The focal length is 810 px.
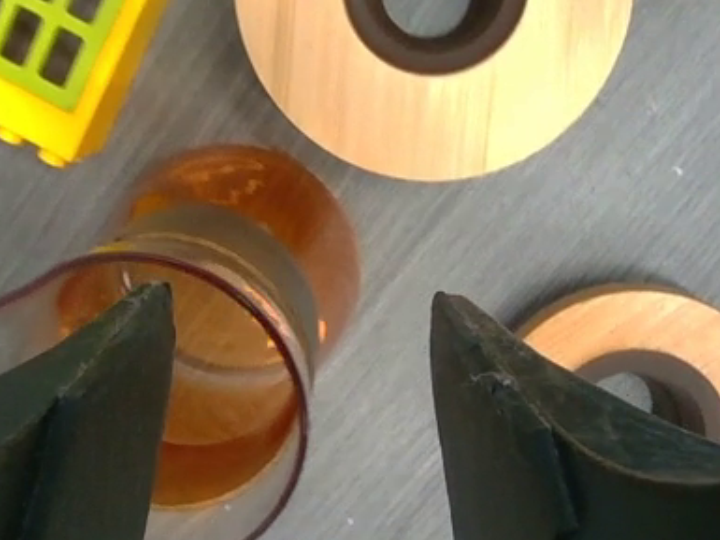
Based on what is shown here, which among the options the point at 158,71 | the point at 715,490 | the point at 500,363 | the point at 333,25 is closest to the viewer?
the point at 715,490

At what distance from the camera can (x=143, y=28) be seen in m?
0.254

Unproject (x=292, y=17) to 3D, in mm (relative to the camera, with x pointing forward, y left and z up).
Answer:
(237, 20, 76)

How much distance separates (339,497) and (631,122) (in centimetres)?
17.3

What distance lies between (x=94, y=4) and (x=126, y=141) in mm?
54

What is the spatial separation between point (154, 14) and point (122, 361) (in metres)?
0.184

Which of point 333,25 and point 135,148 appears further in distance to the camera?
point 135,148

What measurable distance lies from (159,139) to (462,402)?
19.4cm

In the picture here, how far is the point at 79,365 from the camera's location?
101 millimetres

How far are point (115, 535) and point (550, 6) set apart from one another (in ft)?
0.645

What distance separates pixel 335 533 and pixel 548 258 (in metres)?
0.132

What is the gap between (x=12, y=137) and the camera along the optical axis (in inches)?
9.92

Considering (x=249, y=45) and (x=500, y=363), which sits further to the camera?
(x=249, y=45)

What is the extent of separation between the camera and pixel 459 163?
248 mm

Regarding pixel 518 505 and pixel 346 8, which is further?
pixel 346 8

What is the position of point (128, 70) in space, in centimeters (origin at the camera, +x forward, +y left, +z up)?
(26.0, 7.7, 6.6)

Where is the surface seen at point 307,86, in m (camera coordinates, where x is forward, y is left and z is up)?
(0.241, 0.016, 0.056)

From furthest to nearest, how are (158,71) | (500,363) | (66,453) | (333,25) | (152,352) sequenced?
(158,71), (333,25), (152,352), (500,363), (66,453)

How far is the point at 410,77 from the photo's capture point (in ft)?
0.795

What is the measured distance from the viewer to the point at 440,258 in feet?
0.952

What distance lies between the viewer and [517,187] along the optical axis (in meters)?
0.283

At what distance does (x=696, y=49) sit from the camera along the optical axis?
0.271 metres

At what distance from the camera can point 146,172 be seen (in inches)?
11.13
